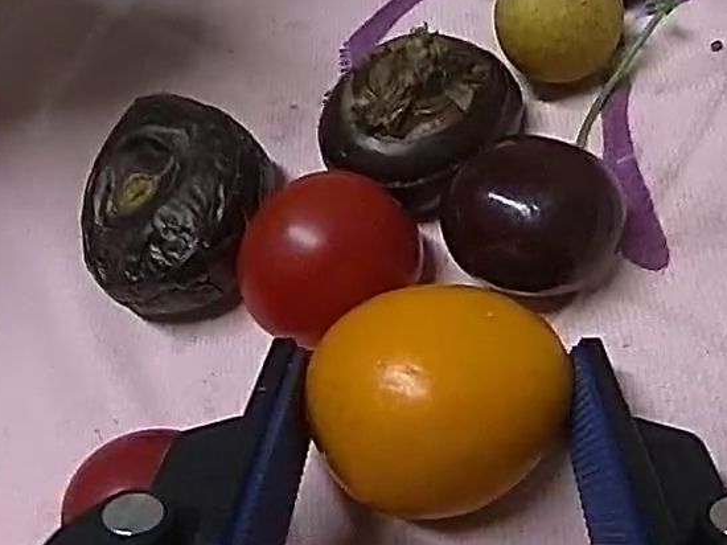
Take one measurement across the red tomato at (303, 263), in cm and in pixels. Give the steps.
True size ≈ 3.1 cm
Endpoints: (243, 300), (401, 206)
Apparent size = √((401 - 243)² + (300 - 206)²) = 184 px
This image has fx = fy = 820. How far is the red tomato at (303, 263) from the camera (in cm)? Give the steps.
Depth = focal length × true size / apparent size = 820 × 3.1 / 184 = 13.8 cm
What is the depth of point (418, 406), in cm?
10.5
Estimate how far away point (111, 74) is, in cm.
20.5
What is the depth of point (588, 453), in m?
0.10
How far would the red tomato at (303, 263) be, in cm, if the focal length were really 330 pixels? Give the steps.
Depth = focal length × true size / apparent size = 330 × 3.1 / 184 = 5.6 cm
